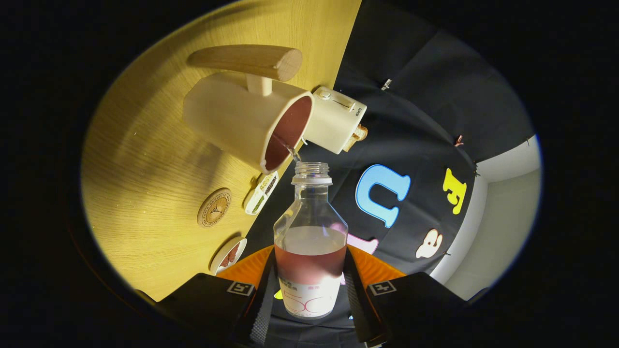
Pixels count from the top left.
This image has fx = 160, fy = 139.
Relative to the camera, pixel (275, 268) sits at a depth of 0.11 m.
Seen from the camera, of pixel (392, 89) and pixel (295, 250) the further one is pixel (392, 89).
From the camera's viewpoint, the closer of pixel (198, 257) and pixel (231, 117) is pixel (231, 117).
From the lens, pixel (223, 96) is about 0.09 m away.
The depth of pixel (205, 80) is 0.09 m.
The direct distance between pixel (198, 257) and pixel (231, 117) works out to 0.31 m.
